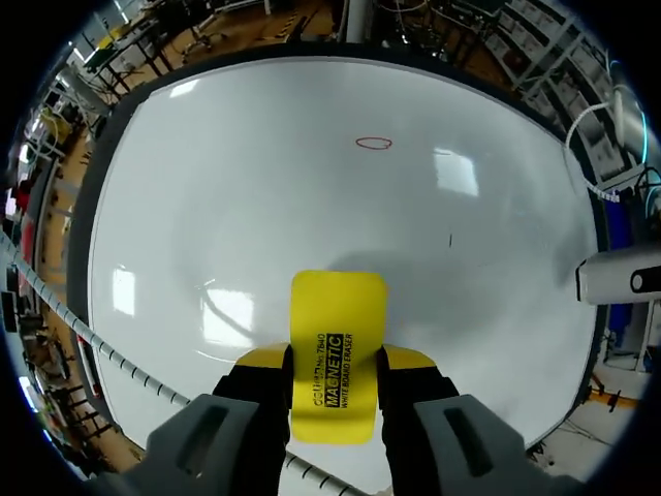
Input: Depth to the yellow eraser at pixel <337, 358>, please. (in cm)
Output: 9.6 cm.
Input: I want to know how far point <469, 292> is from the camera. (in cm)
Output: 16.8 cm.
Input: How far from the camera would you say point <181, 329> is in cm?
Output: 15.4 cm.
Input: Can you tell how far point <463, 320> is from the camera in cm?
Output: 16.4 cm.
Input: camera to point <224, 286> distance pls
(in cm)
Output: 16.2 cm.
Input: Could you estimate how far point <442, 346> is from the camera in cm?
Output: 16.1 cm.
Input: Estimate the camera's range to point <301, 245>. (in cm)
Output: 16.8 cm.
